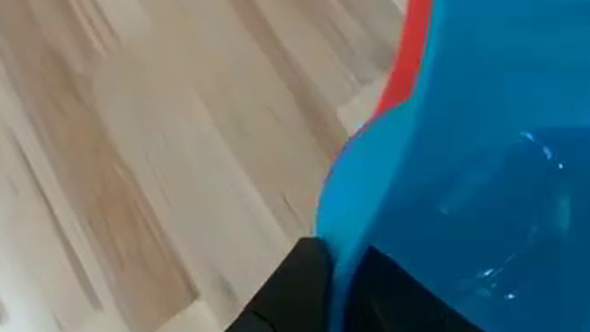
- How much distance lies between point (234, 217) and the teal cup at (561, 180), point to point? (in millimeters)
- about 141 millimeters
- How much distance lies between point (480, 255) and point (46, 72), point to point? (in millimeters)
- about 230 millimeters
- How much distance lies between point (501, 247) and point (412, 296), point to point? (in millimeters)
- about 60 millimeters
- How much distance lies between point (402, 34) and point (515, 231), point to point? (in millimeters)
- about 117 millimeters
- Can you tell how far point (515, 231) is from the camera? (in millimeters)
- about 130 millimeters
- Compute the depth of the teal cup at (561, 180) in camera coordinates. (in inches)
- about 5.0 inches
